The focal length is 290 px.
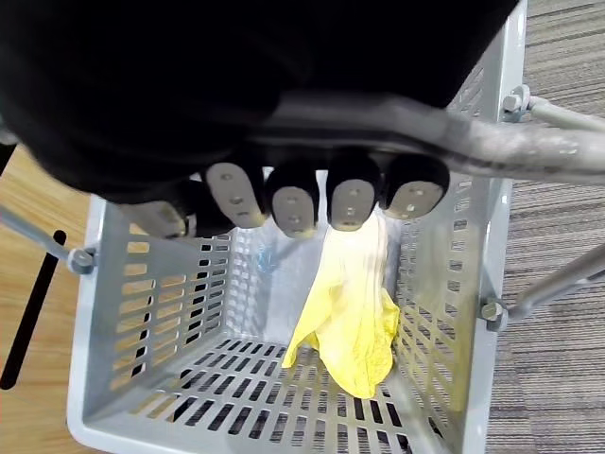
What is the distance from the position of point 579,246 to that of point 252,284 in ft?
1.605

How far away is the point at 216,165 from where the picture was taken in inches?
2.80

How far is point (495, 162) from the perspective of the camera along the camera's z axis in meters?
0.067

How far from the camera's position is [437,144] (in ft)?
0.220

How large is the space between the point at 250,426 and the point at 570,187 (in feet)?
1.940

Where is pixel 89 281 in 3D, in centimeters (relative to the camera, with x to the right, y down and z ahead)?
(-13.3, 2.8, 18.6)

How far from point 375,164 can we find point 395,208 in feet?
0.058

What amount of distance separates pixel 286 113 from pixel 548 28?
87.4 cm

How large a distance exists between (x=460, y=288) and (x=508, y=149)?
0.131 meters

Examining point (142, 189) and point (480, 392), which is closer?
point (142, 189)

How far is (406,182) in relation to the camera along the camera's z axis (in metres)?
0.076

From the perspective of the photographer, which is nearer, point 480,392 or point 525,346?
point 480,392

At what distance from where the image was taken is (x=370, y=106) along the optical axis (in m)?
0.062

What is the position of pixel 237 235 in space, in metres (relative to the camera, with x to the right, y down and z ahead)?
(-0.075, -0.004, 0.372)

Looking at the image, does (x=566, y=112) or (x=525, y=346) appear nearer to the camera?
(x=566, y=112)

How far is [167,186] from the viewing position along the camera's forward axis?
7.2cm

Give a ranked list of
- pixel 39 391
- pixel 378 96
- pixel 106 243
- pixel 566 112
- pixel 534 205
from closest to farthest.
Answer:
pixel 378 96, pixel 566 112, pixel 106 243, pixel 39 391, pixel 534 205

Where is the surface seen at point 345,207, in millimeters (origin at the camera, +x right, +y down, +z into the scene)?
(15, -9, 87)

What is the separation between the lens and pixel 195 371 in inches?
10.17

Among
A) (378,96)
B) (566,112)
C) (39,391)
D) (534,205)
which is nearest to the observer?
(378,96)

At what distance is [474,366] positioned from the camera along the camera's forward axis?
0.146 meters

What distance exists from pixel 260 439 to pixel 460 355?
13.5cm

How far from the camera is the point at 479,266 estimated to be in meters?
0.150
